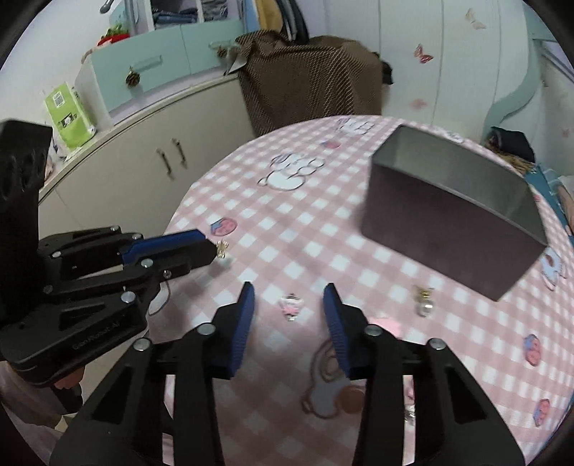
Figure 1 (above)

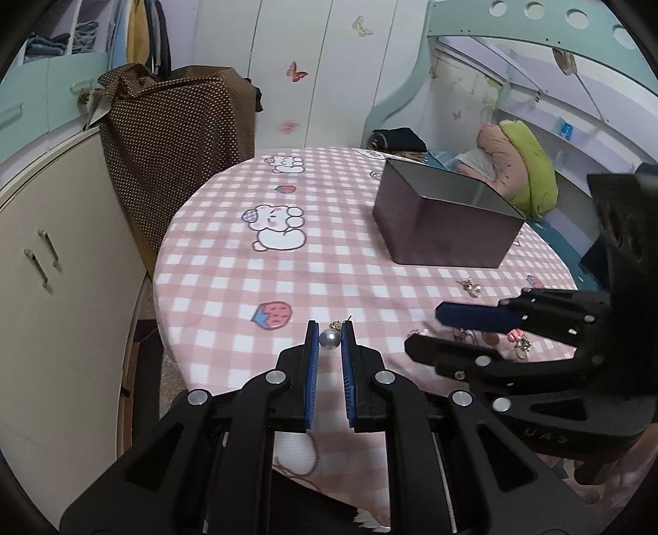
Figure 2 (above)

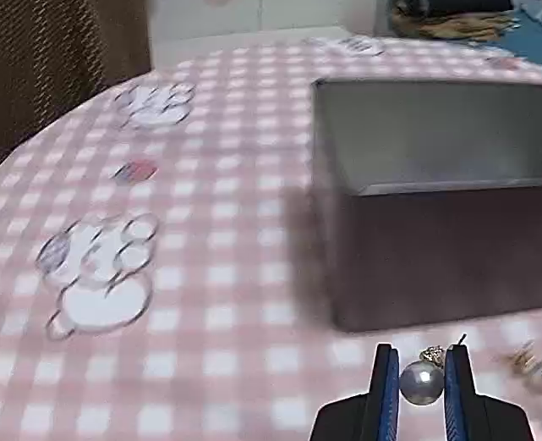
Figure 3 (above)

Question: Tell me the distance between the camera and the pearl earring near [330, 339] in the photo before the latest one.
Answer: about 0.126 meters

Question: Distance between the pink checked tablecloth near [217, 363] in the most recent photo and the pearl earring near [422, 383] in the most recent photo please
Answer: about 0.096 meters

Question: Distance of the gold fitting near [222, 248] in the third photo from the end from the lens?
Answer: about 0.150 meters

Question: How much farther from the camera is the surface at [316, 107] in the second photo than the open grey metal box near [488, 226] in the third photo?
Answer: 1.148 meters

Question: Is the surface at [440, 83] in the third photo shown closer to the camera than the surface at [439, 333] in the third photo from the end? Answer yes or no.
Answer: no

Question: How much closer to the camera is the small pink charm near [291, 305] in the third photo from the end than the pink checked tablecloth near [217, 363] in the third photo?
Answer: 0.054 meters

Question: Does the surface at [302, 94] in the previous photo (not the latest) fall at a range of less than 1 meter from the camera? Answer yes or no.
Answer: no

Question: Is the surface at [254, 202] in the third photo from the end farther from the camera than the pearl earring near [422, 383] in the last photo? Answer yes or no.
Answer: yes

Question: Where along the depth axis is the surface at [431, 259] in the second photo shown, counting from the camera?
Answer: about 0.223 meters

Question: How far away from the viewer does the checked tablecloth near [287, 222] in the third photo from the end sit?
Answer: about 0.193 meters

